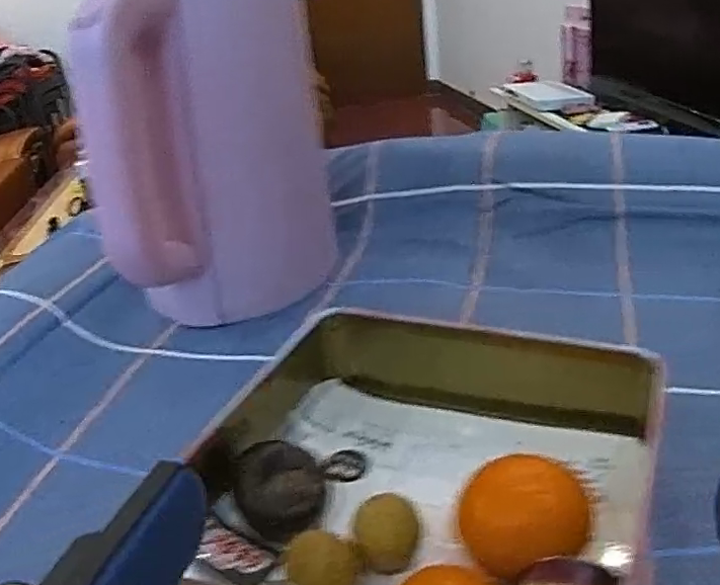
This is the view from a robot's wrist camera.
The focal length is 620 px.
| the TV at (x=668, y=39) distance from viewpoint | 1.55 metres |
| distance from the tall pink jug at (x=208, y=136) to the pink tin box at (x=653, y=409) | 0.26 metres |
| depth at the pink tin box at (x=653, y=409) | 0.19 metres |
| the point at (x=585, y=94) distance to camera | 2.03 metres |
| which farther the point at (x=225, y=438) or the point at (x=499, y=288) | The point at (x=499, y=288) |
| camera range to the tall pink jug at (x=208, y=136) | 0.32 metres |
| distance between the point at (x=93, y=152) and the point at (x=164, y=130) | 0.05 metres |
